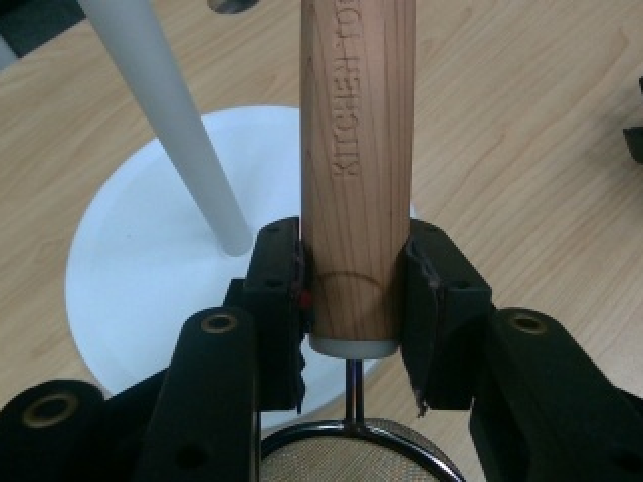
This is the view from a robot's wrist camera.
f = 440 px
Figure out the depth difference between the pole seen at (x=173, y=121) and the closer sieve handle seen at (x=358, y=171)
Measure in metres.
around 0.071 meters
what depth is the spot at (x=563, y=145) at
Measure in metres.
around 0.282 meters
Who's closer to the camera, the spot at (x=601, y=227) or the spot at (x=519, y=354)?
the spot at (x=519, y=354)
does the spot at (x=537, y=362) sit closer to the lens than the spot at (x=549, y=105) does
yes
